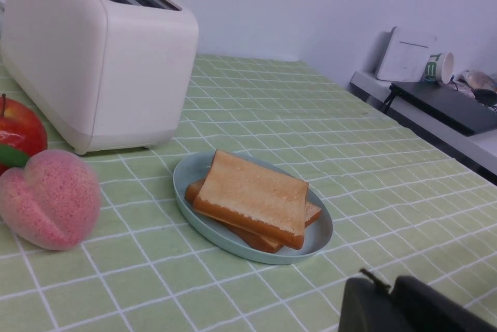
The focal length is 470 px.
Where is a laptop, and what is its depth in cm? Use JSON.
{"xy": [453, 106], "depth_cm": 123.6}
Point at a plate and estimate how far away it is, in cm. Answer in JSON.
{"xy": [189, 176], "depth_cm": 53.6}
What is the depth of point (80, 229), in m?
0.37
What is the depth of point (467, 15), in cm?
137.0
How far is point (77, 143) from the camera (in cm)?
48.9
